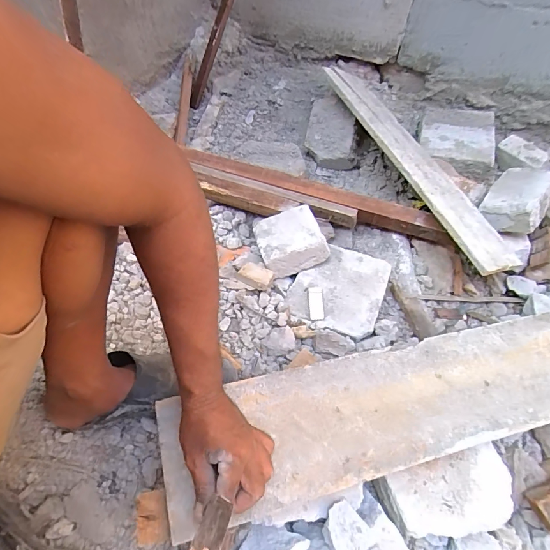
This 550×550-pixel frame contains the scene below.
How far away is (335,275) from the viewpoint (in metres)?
0.811

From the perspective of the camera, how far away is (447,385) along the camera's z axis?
567mm

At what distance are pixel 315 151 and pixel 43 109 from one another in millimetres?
896

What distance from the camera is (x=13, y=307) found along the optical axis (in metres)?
0.327

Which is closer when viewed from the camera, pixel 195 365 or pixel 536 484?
pixel 195 365

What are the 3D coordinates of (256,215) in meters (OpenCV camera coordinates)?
(-0.049, -0.160, 0.975)

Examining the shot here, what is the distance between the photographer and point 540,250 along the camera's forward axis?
852 mm

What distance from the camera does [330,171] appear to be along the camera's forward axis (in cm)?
104.5

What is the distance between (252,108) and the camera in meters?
1.190

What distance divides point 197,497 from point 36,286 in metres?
0.295

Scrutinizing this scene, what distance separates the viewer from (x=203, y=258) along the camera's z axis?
37.0 centimetres

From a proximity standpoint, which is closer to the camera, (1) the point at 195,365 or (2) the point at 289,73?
(1) the point at 195,365

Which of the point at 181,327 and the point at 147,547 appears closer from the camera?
the point at 181,327

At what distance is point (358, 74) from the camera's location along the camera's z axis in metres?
1.141

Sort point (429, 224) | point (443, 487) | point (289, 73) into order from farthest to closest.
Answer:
point (289, 73), point (429, 224), point (443, 487)

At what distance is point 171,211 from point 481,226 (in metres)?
0.750

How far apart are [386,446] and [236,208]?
0.662 meters

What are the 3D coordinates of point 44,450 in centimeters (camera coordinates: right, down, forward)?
(-35.4, 26.9, 55.4)

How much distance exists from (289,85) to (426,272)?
30.10 inches

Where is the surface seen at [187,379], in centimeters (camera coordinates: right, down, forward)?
(-10.1, 12.1, 41.5)

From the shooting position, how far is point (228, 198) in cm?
90.5

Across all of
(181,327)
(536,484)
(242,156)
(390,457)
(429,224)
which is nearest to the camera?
(181,327)

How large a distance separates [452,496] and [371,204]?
0.589 metres
